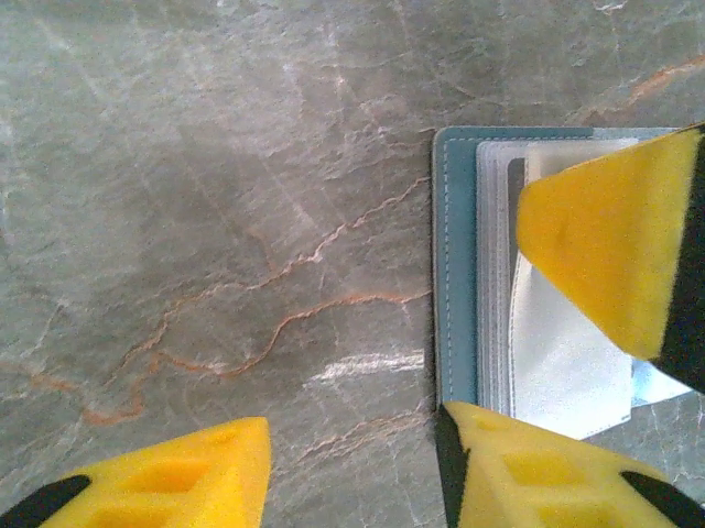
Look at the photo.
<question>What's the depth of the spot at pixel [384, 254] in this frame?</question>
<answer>Roughly 12.7 centimeters</answer>
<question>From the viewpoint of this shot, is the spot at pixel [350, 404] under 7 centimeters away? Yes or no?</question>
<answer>No</answer>
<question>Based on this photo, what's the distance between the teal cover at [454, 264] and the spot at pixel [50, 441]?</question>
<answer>Roughly 11.9 centimeters</answer>
